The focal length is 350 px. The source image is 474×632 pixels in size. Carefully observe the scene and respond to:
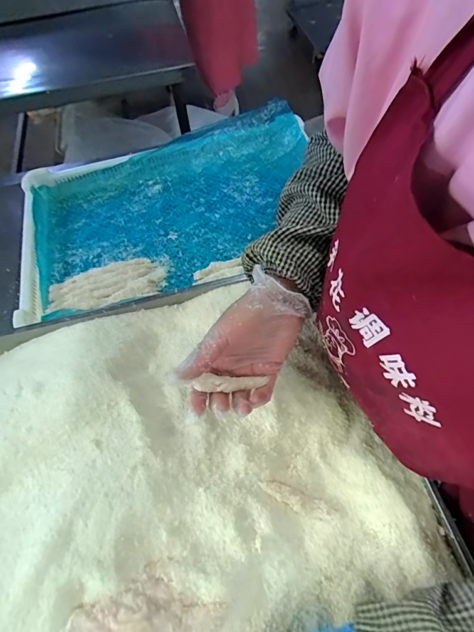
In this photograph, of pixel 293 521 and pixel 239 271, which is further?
pixel 239 271

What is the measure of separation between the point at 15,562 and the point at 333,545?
32.3 cm

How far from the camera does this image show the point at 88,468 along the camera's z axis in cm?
39.9

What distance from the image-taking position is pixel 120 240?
678 mm

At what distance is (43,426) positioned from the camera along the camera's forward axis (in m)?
0.422

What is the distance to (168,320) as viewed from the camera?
20.61 inches

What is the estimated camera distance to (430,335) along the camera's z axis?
21.2cm

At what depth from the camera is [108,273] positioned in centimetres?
62.2

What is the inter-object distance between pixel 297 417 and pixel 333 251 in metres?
0.224

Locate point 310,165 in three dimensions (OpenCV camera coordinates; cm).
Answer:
(7.8, -16.0, 37.4)

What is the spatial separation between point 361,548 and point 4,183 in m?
0.920

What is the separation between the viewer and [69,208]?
0.736 meters

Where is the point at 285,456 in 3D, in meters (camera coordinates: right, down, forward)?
(0.058, 0.167, 0.418)

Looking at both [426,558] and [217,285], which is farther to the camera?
[217,285]

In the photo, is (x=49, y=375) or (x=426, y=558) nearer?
(x=426, y=558)

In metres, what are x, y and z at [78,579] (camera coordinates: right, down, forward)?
(-0.156, 0.259, 0.343)

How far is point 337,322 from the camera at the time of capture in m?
0.277

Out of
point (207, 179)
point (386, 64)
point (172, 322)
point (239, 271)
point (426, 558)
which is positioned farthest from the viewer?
point (207, 179)

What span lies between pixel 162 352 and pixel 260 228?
1.053 ft

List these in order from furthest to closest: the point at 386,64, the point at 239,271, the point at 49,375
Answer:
the point at 239,271, the point at 49,375, the point at 386,64

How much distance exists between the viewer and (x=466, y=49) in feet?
0.611

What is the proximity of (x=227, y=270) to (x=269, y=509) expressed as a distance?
0.377m

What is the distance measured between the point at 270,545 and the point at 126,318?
344 millimetres
